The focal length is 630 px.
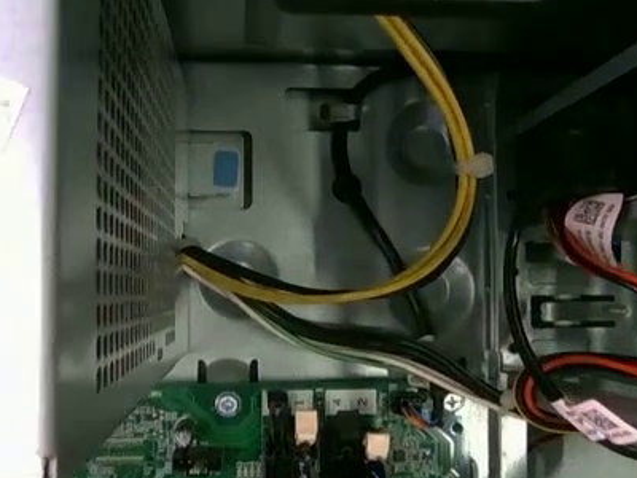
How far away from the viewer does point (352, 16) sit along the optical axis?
184 millimetres

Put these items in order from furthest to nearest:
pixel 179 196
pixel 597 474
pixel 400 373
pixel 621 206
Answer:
pixel 597 474 → pixel 400 373 → pixel 179 196 → pixel 621 206

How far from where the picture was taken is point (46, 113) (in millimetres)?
60

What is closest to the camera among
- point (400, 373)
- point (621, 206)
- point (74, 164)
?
point (74, 164)

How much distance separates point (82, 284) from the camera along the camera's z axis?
6.9 centimetres

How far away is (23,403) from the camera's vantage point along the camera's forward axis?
2.26 inches

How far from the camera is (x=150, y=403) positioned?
0.194 meters

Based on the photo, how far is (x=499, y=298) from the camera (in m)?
0.216

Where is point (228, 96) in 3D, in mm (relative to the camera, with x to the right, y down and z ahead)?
(-31, -48, 217)

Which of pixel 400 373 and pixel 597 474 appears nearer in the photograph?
pixel 400 373

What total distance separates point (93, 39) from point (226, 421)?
0.146 metres

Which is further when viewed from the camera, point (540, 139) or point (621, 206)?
point (540, 139)

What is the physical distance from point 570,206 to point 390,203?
6.8cm

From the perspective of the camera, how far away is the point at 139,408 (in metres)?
0.193

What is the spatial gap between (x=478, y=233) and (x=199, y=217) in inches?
3.77

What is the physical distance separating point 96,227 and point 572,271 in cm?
18.3

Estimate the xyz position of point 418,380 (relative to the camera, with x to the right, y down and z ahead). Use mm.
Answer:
(32, 45, 204)

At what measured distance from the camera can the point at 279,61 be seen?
0.720ft

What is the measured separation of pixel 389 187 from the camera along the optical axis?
22.0 cm

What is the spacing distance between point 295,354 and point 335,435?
1.22 inches

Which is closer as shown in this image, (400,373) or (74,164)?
(74,164)

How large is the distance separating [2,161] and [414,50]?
0.099 m

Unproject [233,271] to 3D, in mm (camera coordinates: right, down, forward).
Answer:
(-25, 10, 183)
